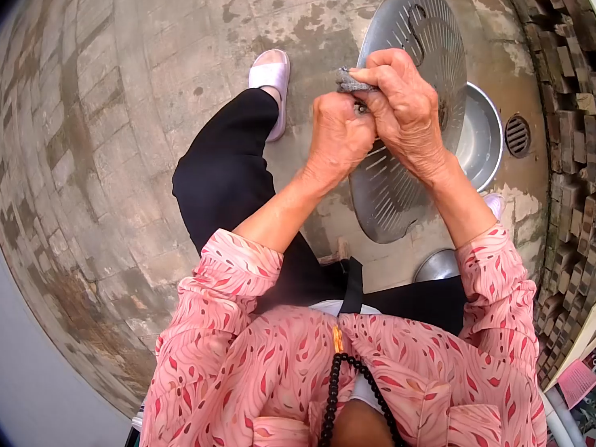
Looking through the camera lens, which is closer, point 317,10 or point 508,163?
point 317,10

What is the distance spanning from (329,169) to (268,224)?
0.080 metres

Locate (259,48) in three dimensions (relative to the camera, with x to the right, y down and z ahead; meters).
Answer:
(-0.111, -0.455, 0.529)

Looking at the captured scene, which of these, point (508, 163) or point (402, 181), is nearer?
point (402, 181)

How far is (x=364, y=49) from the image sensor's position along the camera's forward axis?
19.5cm

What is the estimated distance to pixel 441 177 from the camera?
207 millimetres

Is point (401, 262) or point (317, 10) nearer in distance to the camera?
point (317, 10)

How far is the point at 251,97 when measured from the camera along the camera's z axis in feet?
1.482

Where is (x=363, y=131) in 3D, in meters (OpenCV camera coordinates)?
(0.058, -0.084, 0.212)

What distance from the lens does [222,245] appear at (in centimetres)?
24.7

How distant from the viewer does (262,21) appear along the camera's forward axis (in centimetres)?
49.4

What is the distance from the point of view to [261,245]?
250 mm

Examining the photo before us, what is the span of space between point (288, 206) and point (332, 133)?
3.23 inches

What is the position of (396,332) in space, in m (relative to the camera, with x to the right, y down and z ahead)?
(0.109, 0.124, 0.246)

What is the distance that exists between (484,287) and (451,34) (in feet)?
1.412

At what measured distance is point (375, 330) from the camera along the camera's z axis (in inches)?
10.17

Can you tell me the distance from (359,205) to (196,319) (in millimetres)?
230

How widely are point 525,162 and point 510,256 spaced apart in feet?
2.496

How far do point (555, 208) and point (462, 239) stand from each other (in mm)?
915

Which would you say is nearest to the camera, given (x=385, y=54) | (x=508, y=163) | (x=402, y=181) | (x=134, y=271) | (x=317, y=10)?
(x=385, y=54)

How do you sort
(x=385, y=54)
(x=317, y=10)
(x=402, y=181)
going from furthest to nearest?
(x=317, y=10)
(x=402, y=181)
(x=385, y=54)

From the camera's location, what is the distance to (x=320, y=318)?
279 mm

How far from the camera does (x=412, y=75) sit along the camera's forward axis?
0.168m
